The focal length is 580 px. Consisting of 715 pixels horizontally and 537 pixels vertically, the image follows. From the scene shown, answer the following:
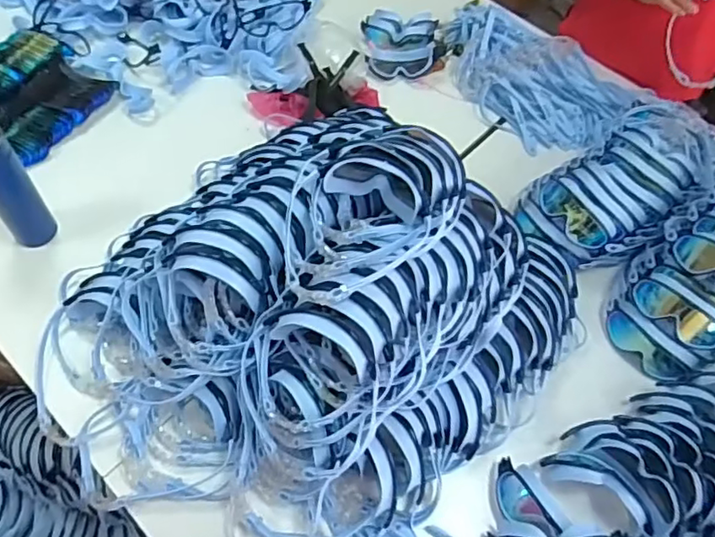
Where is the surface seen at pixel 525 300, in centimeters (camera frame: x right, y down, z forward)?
(24.0, 4.4, 86.8)

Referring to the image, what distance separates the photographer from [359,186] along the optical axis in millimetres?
781

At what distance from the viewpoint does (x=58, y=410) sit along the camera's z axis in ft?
2.63

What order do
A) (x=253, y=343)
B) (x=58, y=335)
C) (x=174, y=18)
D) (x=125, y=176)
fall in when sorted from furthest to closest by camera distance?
(x=174, y=18) > (x=125, y=176) > (x=58, y=335) > (x=253, y=343)

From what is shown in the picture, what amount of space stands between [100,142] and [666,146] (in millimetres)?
1009

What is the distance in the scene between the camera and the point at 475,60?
3.886ft

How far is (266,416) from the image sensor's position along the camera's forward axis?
71.4cm

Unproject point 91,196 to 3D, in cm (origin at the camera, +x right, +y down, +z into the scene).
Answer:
(-46.4, -12.6, 97.0)

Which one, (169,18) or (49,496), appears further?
(49,496)

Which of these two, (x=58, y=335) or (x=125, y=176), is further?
(x=125, y=176)

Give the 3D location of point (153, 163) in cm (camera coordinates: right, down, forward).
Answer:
(-37.7, -19.5, 103.1)

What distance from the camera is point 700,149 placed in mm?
1060

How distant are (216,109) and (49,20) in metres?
0.41

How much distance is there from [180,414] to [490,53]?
903 mm

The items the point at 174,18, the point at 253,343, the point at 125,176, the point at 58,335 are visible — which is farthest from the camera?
the point at 174,18

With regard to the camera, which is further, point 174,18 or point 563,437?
point 174,18

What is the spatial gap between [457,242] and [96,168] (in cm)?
65.6

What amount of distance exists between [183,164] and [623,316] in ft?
2.56

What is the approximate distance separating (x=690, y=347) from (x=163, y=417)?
76.6 centimetres

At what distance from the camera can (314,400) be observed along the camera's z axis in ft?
2.30

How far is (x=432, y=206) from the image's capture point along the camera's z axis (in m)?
0.75

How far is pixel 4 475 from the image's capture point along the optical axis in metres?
1.24

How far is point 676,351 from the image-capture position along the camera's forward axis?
899 mm
